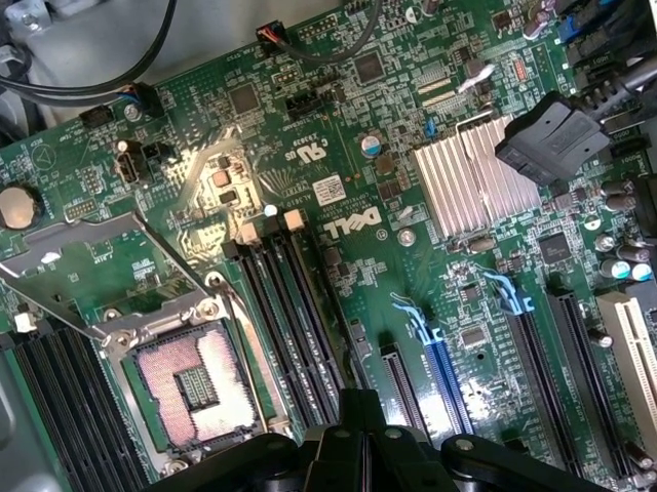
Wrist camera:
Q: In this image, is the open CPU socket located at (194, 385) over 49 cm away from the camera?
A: No.
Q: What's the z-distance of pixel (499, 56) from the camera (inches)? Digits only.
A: 7.0
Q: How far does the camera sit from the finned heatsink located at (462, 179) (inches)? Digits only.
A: 6.9
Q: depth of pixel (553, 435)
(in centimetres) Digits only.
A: 19.1
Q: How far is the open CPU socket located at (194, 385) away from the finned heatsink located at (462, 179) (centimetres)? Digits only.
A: 16.1
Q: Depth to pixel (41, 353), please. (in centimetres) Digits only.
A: 20.1
